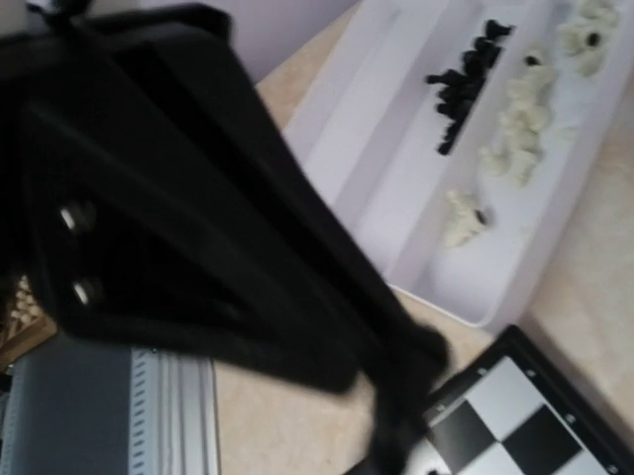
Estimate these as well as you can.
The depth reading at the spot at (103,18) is 11.4cm.
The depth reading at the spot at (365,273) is 9.4cm.
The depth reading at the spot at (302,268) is 8.5cm.
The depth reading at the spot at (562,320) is 26.4cm.
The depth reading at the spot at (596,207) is 27.6cm.
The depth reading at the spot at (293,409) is 36.2cm.
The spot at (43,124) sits 7.9cm from the camera.
